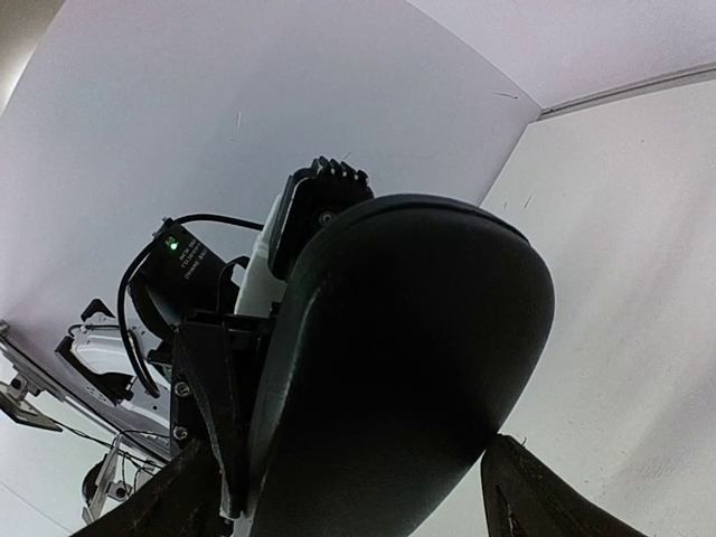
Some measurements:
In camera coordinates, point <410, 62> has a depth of 65.4 cm.
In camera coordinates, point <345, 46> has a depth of 63.3 cm.
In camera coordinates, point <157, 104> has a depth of 60.4 cm.
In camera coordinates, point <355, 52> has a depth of 63.7 cm.
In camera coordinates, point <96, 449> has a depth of 81.9 cm.
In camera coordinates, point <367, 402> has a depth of 7.1 cm.
